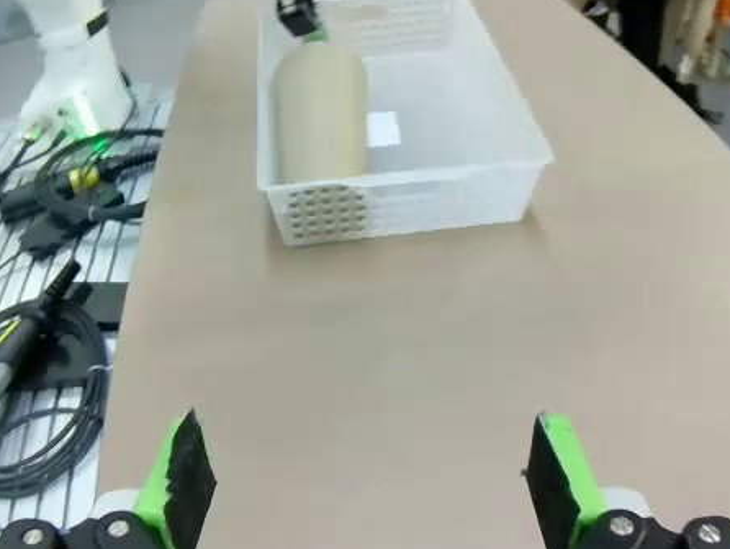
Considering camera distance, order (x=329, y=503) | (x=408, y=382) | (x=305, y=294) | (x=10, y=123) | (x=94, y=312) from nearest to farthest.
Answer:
(x=329, y=503) < (x=408, y=382) < (x=305, y=294) < (x=94, y=312) < (x=10, y=123)

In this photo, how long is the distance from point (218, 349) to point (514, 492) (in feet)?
0.698

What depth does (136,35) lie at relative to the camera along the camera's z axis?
2967 millimetres

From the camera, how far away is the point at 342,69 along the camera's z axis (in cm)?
47.0

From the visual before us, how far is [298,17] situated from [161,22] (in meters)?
3.048

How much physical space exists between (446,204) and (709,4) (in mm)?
2152

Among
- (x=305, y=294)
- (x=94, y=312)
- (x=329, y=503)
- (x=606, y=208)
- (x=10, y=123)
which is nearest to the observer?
(x=329, y=503)

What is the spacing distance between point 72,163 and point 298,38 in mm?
432

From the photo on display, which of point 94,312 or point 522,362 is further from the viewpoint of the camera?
point 94,312

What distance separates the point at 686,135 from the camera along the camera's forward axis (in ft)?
1.839

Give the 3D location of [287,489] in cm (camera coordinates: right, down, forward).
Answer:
(-4.4, 12.2, 31.9)

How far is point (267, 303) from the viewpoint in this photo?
421mm

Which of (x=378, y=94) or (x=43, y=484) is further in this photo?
(x=378, y=94)

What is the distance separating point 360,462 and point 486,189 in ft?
0.711

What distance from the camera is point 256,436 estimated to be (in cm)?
34.5

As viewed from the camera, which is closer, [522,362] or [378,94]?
[522,362]

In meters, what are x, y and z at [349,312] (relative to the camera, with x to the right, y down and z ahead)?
(-0.011, 0.026, 0.413)

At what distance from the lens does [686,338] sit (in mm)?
376

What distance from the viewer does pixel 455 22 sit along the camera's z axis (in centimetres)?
58.7

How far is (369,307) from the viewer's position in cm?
41.6

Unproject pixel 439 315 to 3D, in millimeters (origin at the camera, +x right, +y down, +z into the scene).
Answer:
(51, 28, 406)

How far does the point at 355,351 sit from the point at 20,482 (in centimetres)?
34.8

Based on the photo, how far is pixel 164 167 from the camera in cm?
55.0
